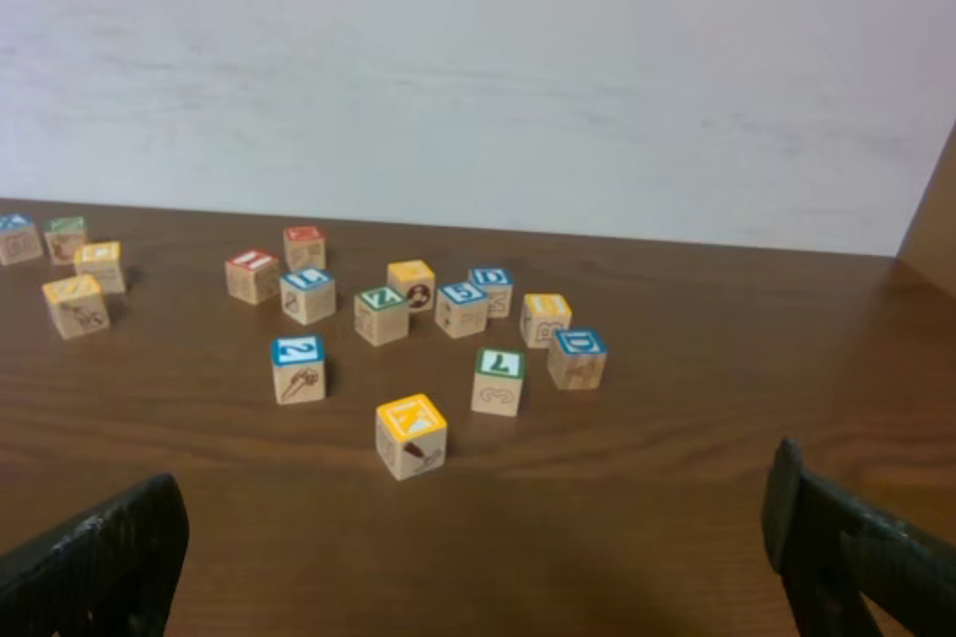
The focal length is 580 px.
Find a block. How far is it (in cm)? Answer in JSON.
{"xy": [409, 422], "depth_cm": 30.8}
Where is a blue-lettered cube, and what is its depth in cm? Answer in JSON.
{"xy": [307, 283], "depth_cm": 42.6}
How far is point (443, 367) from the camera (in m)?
0.403
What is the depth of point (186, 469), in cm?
30.7
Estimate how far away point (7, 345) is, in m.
0.385
